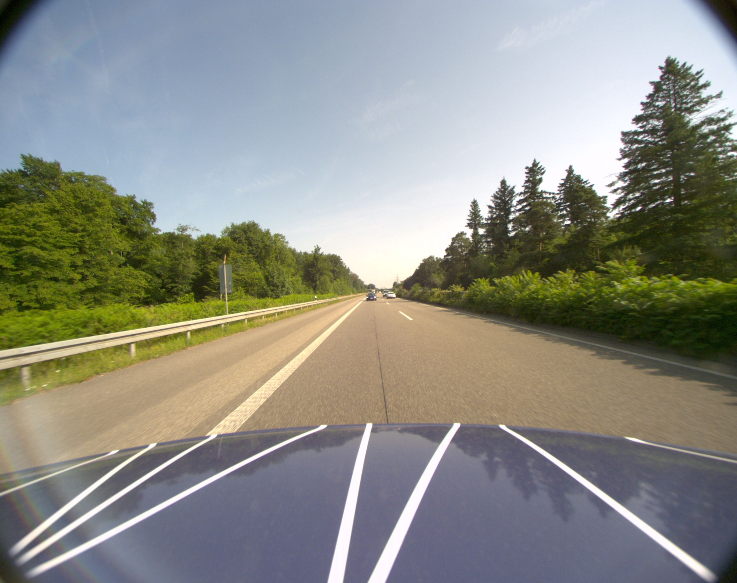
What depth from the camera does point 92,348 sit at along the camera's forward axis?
558cm

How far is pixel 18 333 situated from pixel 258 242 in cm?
6138

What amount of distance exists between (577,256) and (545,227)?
8.83m

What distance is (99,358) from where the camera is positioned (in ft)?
21.8

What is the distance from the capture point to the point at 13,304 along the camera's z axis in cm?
1765

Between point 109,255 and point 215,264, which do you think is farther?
point 215,264

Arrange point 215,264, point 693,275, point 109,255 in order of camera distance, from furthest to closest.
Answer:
1. point 215,264
2. point 109,255
3. point 693,275

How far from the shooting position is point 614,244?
31.7 metres

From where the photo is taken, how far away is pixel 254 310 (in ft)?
51.6

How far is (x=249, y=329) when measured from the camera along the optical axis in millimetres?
11980

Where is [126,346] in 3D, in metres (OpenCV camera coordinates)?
(-5.97, 1.27, 6.35)

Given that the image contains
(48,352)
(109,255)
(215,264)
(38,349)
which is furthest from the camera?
(215,264)

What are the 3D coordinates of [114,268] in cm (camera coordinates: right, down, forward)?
(-3239, -322, 3283)

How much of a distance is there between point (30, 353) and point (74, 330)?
4.35 ft

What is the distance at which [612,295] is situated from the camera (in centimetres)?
765

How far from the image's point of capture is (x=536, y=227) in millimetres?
48745

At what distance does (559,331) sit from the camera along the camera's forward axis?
9.19m

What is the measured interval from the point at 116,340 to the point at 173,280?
57.9 metres

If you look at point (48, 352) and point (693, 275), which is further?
point (693, 275)

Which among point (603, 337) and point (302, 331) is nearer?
point (603, 337)

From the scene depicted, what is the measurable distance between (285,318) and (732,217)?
44.4 meters

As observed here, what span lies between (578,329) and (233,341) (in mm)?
11868

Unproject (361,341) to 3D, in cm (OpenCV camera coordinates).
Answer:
(-29, 159, 878)
